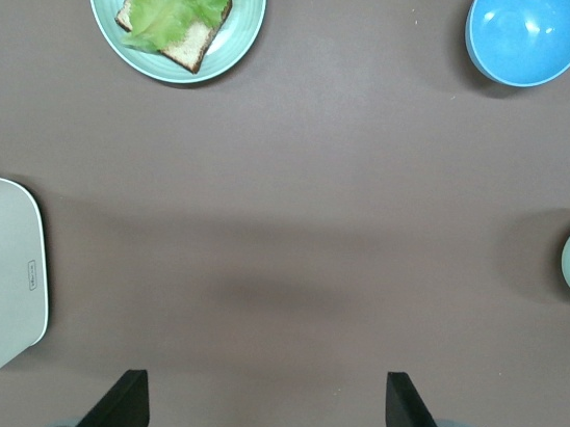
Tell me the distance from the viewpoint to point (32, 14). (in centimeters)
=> 49.6 centimeters
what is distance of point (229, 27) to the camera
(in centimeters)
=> 48.9 centimeters
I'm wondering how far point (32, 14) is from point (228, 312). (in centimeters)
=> 44.2 centimeters
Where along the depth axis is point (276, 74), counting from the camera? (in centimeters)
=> 50.3 centimeters
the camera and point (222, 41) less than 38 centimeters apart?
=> no
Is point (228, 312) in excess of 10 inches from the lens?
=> yes
